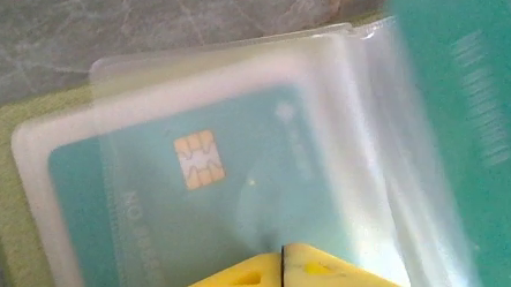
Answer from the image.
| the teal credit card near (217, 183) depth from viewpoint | 10 centimetres |
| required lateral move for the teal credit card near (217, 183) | left |
